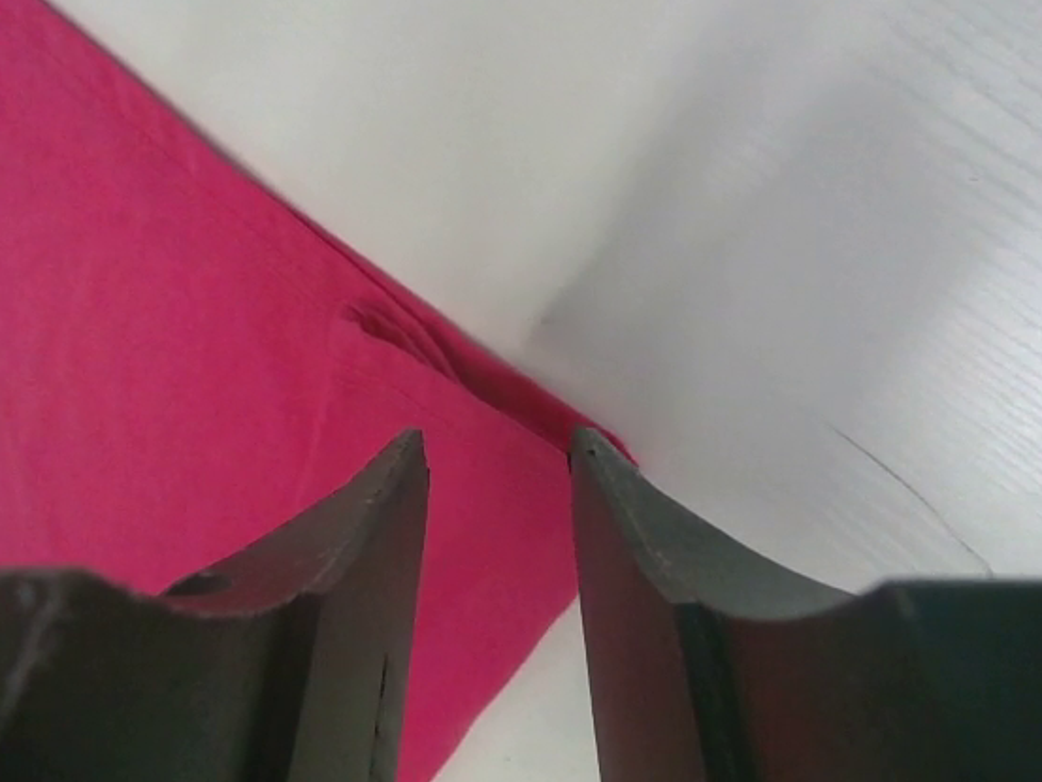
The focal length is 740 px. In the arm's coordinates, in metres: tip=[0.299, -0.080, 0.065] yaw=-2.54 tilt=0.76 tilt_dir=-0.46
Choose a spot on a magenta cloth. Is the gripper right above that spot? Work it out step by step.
Magenta cloth: at (149, 364)
Where the gripper would land: (584, 380)
Error right in the picture ≈ -0.159 m
Error up in the picture ≈ -0.010 m, ignoring height (the point only appears above the landing spot because of the viewpoint)
Picture right, in the arm's axes = (cos(yaw), sin(yaw)) = (cos(-2.54), sin(-2.54)) = (-0.824, -0.566)
Picture up, in the arm's axes = (-sin(yaw), cos(yaw)) = (0.566, -0.824)
Move = error right × picture right + error up × picture up = -0.159 × (-0.824, -0.566) + (-0.010) × (0.566, -0.824) = (0.125, 0.098) m
Target = tip + move = (0.299, -0.080) + (0.125, 0.098) = (0.424, 0.018) m
Distance to move = √(0.125² + 0.098²) = 0.159 m
Lined up (within 0.02 m)? 0.159 ≥ 0.02, so no
